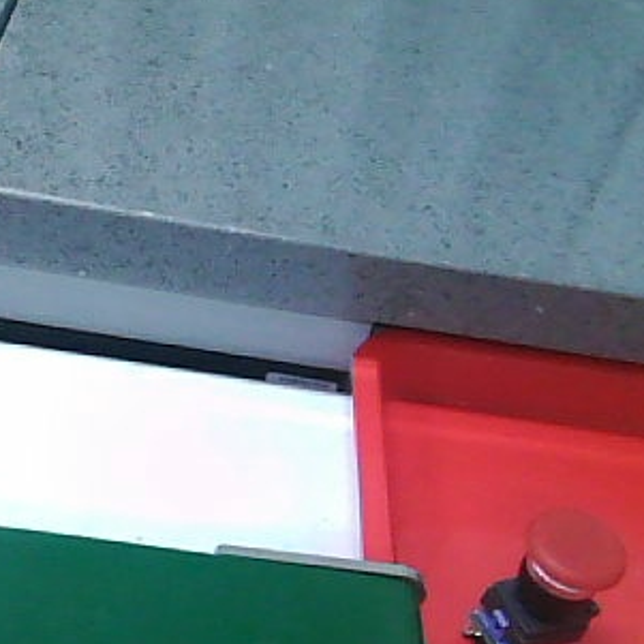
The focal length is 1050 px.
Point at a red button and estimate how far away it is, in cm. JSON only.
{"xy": [576, 553], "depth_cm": 39.7}
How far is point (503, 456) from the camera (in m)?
0.538
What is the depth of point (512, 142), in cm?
56.6
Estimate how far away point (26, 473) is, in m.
0.493
